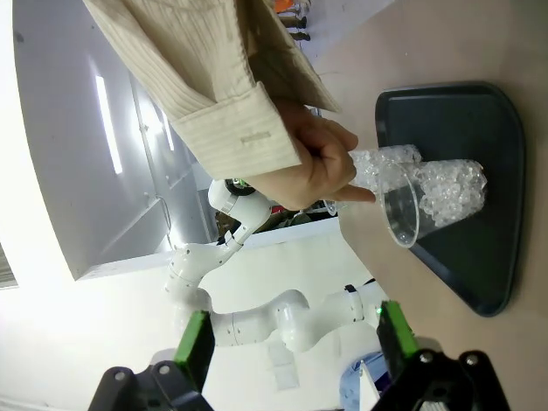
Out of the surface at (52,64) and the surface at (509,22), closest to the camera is the surface at (509,22).
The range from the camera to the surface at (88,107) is 2.63 m.
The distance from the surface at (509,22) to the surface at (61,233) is 2.54 m.
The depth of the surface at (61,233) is 1.96 m.
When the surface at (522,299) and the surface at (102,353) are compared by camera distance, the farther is the surface at (102,353).
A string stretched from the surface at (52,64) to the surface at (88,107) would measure 0.67 m.
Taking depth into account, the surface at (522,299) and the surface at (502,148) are 0.16 m apart.
